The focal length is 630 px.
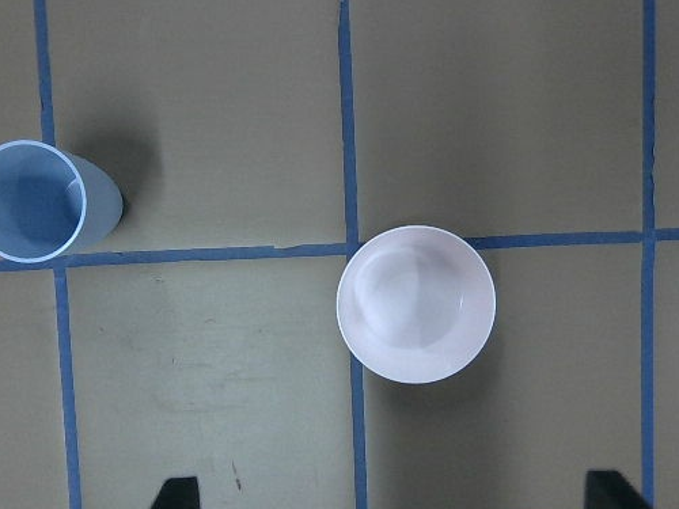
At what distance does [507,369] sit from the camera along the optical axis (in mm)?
517

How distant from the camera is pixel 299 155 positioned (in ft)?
1.663

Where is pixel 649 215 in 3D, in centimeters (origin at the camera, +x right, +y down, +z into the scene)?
(25.1, -3.2, 50.7)

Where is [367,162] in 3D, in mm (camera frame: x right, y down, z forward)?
(22, -74, 507)

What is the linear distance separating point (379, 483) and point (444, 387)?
0.323ft

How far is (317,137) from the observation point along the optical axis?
50.6 centimetres

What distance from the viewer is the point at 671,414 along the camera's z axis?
51.9cm

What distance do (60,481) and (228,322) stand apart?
0.198m

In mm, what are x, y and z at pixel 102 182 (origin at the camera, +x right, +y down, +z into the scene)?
(-178, -54, 472)

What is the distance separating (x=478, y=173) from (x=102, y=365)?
0.347 m

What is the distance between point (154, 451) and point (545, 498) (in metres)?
0.330

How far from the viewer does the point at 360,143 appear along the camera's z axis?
505mm

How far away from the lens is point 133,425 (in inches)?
20.64

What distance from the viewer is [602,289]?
51.2 cm

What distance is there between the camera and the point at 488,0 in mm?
496

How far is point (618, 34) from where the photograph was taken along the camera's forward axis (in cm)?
49.7

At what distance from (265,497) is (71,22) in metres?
0.419

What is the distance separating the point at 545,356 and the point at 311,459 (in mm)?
212
